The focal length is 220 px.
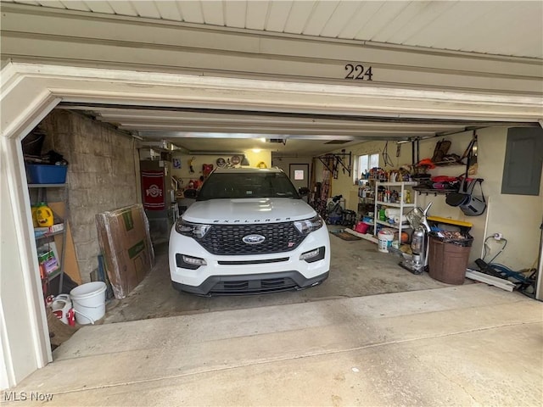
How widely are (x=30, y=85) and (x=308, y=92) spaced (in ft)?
5.61

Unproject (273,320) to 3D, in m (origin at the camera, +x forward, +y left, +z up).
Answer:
(2.15, -0.02, -1.12)

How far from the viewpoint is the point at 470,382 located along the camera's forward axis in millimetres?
1427

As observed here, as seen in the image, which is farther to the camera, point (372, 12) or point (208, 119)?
point (208, 119)

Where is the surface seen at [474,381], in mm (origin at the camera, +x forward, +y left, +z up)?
(1440, -1306, -1143)

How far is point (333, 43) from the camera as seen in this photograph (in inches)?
61.4

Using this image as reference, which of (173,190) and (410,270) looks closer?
(410,270)

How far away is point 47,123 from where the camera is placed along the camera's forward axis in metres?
2.27

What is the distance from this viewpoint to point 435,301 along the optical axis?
2484 millimetres

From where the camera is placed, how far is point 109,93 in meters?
1.46

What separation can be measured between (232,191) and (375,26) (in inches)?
92.6

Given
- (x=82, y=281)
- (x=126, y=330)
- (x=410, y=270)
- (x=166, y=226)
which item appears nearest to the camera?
(x=126, y=330)

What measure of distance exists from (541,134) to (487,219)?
1.22 metres

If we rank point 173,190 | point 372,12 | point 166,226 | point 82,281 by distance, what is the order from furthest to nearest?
1. point 173,190
2. point 166,226
3. point 82,281
4. point 372,12

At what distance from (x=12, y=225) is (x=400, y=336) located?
9.58 ft

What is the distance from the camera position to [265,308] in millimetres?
2371

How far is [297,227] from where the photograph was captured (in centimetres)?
230

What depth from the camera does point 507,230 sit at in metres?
3.07

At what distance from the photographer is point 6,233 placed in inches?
54.7

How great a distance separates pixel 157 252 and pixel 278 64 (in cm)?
414

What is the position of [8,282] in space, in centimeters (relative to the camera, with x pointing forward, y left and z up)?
(140, 164, -50)

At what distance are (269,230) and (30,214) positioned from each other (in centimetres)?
179

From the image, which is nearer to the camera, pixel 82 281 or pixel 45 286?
pixel 45 286
